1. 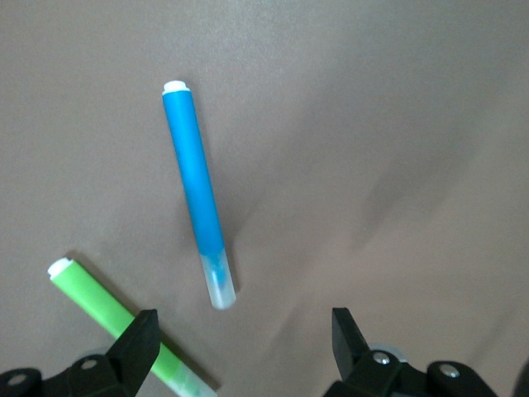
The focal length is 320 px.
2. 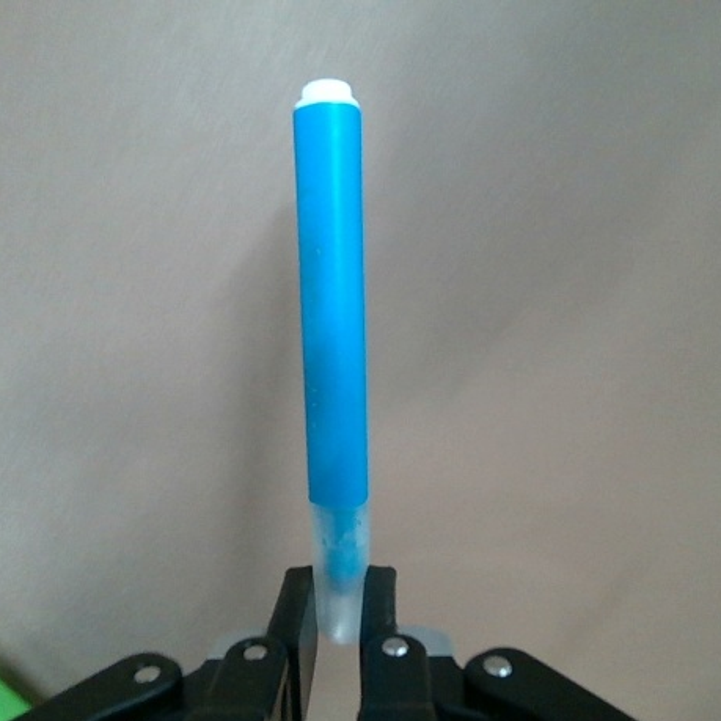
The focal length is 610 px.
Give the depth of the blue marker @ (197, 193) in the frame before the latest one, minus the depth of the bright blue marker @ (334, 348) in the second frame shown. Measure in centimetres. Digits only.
4

